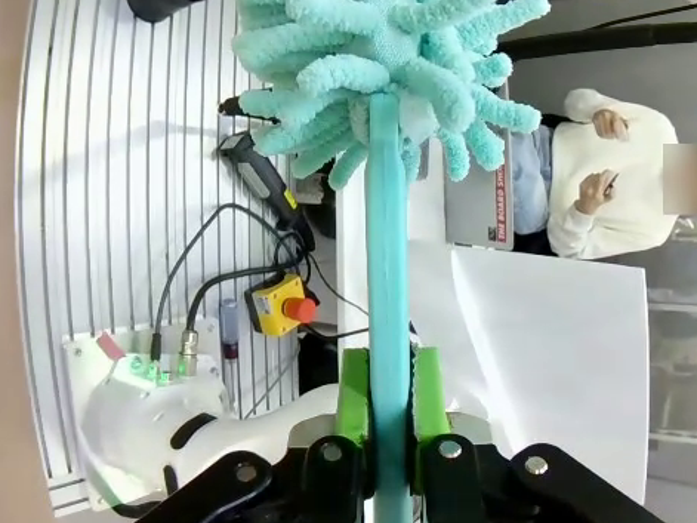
lens-to-point at (580, 430) distance: 29.1 inches.
nearest to cam (the point at (293, 507)|the point at (142, 25)): The point at (293, 507).
the point at (323, 220) vs the point at (200, 457) nearer: The point at (200, 457).
